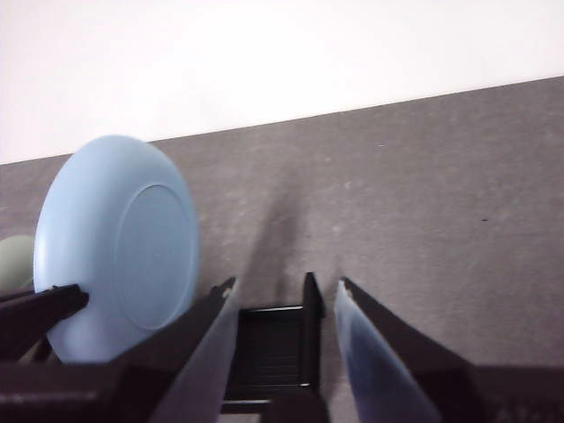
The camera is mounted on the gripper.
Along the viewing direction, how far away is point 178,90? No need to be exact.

75 cm.

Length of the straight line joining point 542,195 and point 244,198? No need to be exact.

41 cm.

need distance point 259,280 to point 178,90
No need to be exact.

41 cm.

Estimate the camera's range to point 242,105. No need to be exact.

76 cm.

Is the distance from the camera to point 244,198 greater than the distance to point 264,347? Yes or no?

Yes.

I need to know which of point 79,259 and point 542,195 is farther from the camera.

Point 542,195.

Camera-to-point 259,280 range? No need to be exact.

53 cm.

